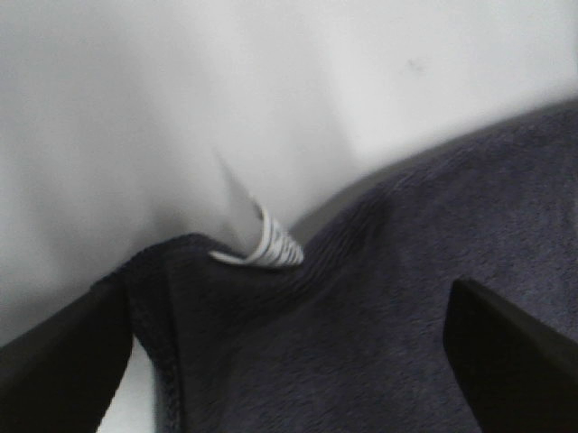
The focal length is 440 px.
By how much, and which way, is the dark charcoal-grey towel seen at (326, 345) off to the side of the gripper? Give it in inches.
0.5 inches right
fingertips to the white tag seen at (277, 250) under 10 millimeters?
no
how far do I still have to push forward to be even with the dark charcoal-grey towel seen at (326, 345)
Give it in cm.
1.6 centimeters
